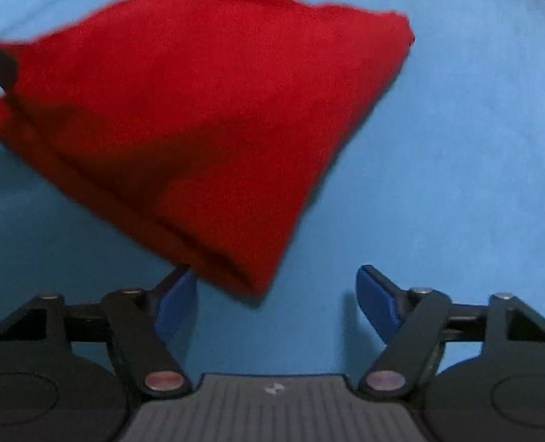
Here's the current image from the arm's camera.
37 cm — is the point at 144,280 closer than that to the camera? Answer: yes
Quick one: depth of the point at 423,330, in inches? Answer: roughly 3.0 in
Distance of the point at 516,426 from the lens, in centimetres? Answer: roughly 4.3 cm
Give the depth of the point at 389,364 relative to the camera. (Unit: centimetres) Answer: roughly 6.5 cm
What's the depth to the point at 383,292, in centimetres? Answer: roughly 11.1 cm
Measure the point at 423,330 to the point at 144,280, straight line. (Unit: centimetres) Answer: roughly 12.6 cm
